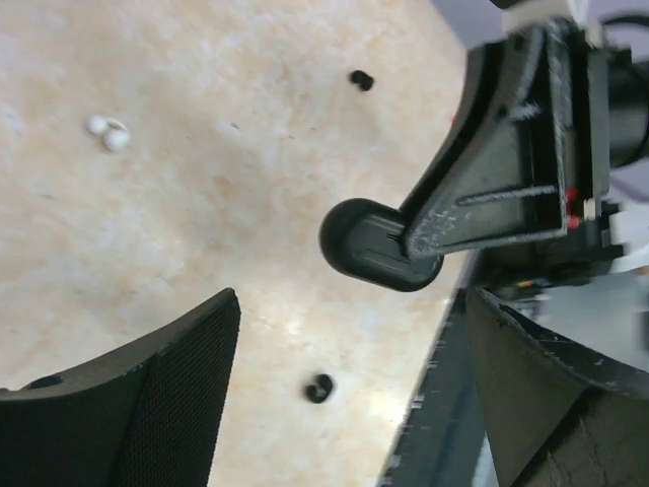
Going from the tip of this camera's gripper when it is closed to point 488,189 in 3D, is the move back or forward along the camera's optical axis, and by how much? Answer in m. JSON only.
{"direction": "forward", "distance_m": 0.065}

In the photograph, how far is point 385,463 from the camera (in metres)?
0.418

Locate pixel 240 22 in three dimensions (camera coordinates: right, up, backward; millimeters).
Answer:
(-78, 207, -415)

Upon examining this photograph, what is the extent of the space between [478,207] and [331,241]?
75mm

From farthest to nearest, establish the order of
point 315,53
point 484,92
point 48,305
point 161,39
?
point 315,53 → point 161,39 → point 48,305 → point 484,92

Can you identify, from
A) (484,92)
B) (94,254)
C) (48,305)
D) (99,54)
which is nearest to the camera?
(484,92)

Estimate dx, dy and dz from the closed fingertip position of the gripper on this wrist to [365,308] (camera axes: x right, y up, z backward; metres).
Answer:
(0.032, -0.046, -0.289)

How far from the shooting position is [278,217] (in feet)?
1.312

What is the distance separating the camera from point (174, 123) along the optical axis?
1.183 ft

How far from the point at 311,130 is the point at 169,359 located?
372 mm

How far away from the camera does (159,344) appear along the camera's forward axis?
9.8 cm

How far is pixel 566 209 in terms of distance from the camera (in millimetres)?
209

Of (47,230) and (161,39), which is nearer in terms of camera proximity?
(47,230)

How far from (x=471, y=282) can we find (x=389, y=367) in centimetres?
16.8

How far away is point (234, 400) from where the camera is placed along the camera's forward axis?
0.347m

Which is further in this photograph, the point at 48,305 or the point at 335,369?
the point at 335,369

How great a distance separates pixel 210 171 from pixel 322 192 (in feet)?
0.372

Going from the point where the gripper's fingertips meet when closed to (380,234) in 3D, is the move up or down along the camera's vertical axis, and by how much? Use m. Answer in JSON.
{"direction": "up", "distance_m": 0.024}

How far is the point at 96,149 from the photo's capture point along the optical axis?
1.064ft

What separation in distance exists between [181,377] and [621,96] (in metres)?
0.233

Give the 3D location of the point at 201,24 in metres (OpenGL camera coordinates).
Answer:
(-0.108, 0.192, -0.391)

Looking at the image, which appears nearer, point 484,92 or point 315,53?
point 484,92

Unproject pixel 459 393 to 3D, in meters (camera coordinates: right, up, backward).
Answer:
(0.154, -0.170, -0.487)

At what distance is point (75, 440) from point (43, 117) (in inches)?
12.27

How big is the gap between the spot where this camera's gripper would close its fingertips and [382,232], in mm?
71

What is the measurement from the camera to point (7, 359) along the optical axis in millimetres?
274

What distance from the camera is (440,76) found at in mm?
585
